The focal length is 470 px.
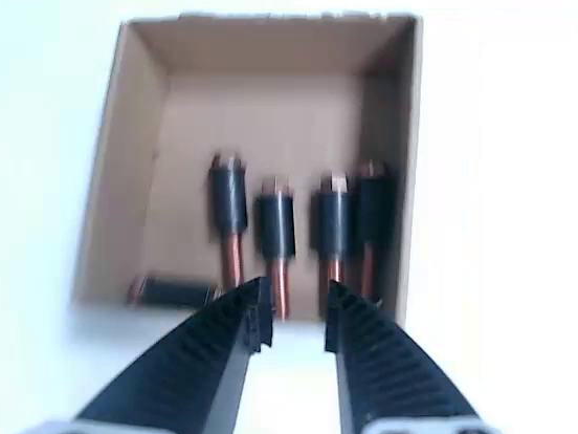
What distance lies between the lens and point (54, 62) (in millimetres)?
332

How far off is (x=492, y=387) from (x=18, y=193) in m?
0.30

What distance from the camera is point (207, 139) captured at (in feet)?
0.96

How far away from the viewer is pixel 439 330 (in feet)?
0.80

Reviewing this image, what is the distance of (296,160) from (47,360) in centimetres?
18.6

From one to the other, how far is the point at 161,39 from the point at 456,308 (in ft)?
0.72

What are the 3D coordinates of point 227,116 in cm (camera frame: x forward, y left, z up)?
(29.4, 3.8, 6.2)

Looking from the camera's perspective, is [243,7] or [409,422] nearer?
[409,422]

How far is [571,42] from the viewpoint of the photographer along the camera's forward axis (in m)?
0.27

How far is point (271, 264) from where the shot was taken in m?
0.26

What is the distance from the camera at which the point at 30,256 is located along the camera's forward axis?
298 millimetres

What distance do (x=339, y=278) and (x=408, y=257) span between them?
5.3 cm

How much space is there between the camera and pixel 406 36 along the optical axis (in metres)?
0.25

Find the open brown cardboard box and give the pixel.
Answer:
(133,163)

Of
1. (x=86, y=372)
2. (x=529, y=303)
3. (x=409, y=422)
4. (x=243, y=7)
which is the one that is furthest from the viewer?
(x=243, y=7)

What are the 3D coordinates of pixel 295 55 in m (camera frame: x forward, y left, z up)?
(0.274, -0.004, 0.093)

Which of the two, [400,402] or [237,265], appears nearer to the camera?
[400,402]

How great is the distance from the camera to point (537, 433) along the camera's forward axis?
22.6cm
